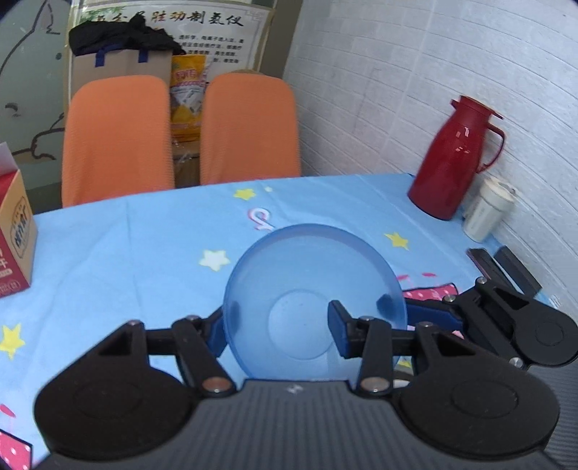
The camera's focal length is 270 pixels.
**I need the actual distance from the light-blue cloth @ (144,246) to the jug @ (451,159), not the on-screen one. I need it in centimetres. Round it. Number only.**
61

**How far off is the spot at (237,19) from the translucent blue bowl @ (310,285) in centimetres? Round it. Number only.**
131

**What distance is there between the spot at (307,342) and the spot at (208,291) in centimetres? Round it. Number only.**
18

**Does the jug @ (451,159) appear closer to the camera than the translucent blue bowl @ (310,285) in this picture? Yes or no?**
No.

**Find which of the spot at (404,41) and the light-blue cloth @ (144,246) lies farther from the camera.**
spot at (404,41)

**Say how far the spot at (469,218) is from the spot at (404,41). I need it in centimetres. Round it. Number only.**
58

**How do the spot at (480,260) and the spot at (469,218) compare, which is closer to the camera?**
spot at (480,260)

